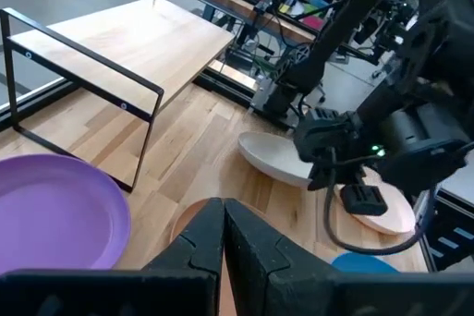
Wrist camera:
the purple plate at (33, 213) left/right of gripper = left
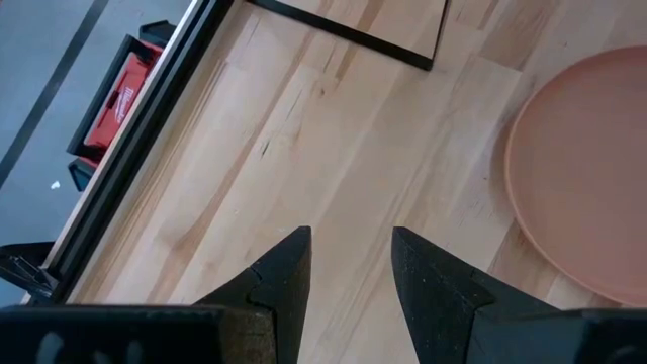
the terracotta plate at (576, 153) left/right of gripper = right
